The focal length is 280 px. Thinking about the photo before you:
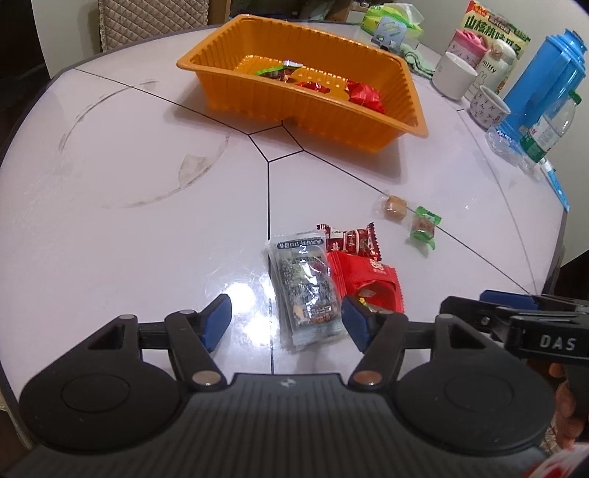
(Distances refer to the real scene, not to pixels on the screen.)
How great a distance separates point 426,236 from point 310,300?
143 millimetres

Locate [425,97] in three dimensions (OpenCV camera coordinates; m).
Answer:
(0.266, -0.260, 0.433)

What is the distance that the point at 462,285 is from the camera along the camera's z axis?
0.811ft

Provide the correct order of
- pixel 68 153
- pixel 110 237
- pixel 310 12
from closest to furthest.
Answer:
pixel 110 237 < pixel 68 153 < pixel 310 12

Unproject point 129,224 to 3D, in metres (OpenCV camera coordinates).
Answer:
(-0.138, -0.007, 0.211)

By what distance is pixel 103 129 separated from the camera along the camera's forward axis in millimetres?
254

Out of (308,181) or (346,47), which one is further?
(346,47)

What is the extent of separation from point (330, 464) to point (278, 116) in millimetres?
312

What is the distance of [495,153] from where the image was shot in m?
0.40

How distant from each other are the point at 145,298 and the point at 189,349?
0.14m

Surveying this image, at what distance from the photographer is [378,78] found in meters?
0.37

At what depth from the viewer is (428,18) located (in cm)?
88.2

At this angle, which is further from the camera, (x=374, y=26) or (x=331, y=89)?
(x=374, y=26)

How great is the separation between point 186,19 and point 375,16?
71.4 centimetres

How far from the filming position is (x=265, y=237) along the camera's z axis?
0.23m

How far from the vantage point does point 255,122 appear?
296mm

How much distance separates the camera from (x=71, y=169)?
222 mm

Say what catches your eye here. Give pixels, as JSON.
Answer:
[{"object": "clear snack packet", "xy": [305, 290]}]
